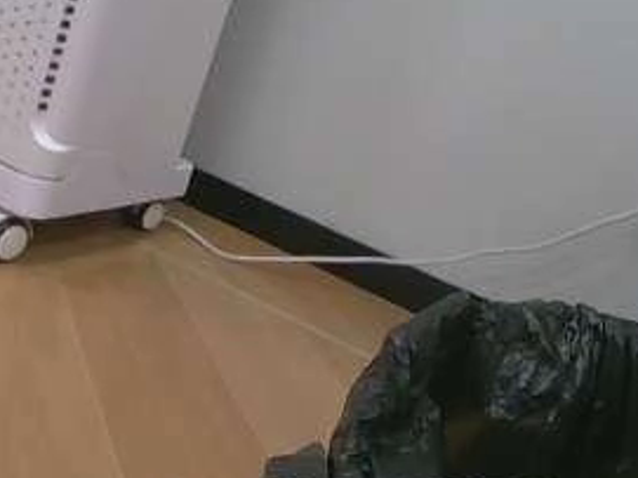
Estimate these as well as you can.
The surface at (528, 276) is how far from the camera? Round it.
The camera is 1.24 m from the surface at (528, 276).
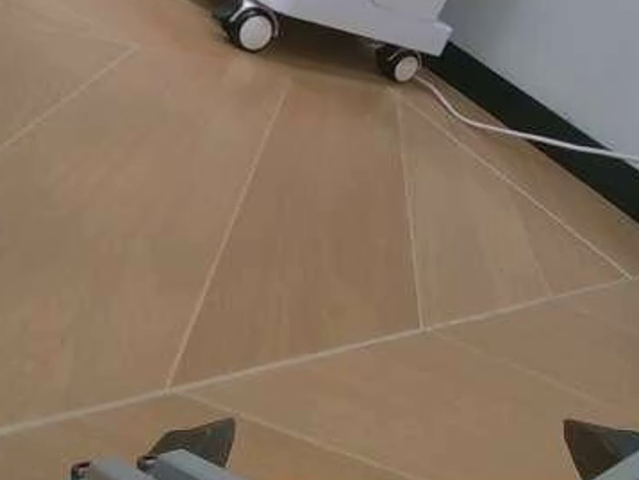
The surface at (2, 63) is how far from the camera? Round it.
The camera is 0.53 m from the surface at (2, 63).
